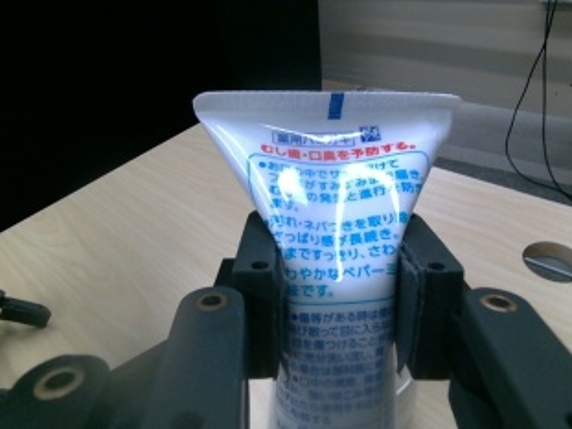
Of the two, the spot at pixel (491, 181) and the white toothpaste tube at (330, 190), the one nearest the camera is the white toothpaste tube at (330, 190).
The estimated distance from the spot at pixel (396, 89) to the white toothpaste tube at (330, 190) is 1.645 metres.
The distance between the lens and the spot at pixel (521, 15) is 1.168 metres.
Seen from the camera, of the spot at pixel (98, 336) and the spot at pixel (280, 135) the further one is the spot at pixel (98, 336).
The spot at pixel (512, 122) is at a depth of 1.386 metres.
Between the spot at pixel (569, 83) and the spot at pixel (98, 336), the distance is 1.435 metres.
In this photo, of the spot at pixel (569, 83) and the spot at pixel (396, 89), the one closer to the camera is the spot at pixel (569, 83).
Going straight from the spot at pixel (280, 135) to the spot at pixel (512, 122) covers 1.554 metres.
